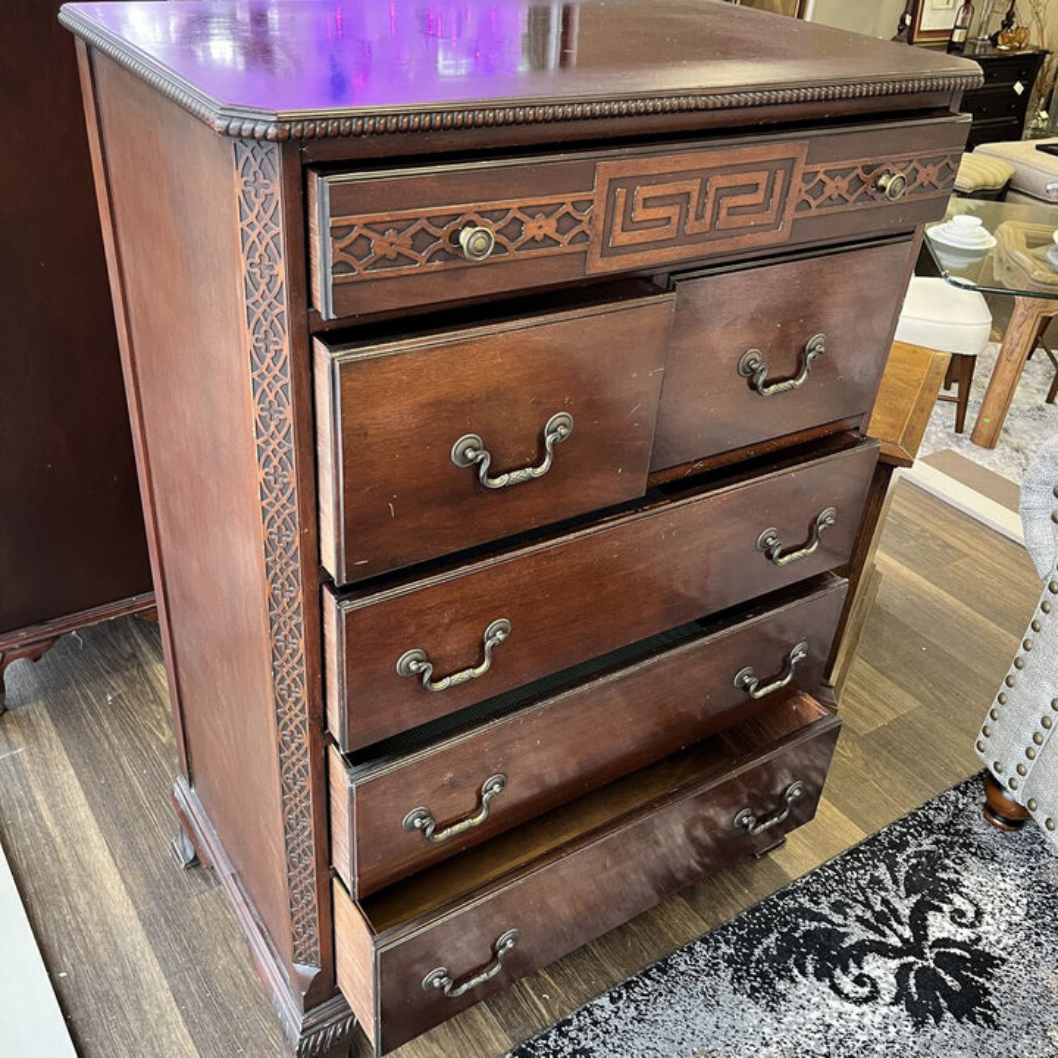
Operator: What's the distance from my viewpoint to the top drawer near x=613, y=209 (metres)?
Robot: 1.737
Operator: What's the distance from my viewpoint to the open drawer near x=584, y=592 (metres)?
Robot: 1.994
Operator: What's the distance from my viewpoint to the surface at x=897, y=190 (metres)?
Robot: 1.967
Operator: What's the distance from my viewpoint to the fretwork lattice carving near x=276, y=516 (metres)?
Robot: 1.773
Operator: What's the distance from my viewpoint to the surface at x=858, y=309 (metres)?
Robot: 2.076
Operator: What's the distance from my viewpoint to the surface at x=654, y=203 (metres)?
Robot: 1.767
